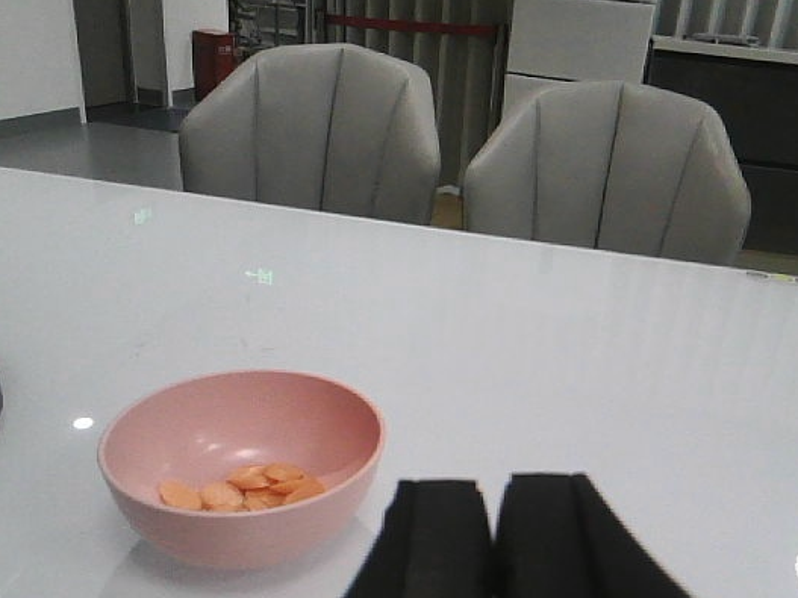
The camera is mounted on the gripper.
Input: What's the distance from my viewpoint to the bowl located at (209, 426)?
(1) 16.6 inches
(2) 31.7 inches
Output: 1
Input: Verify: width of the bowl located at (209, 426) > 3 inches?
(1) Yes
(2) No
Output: 1
